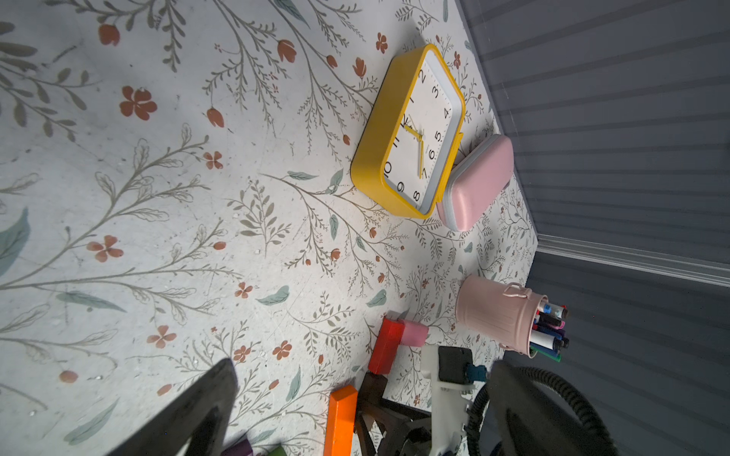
how far do the fingers have to go forward to get to the orange block at (343, 399)
1) 3.9 in 2) 2.8 in
1
From the wrist cam's point of view, where is the orange block at (343, 399) relative to the gripper's aim, horizontally and vertically?
1) 0.9 in to the right; 7.1 in down 2) 0.9 in to the right; 7.1 in up 3) 0.9 in to the left; 7.1 in up 4) 0.9 in to the left; 7.1 in down
4
How far do the arm's fingertips sit from the small rectangular building block at (391, 328)?
1) 8.8 in 2) 12.4 in 3) 6.3 in
1
How much more must the gripper move forward for its fingers to be level with the pink block at (416, 331)?
1) 3.4 in 2) 7.3 in
2
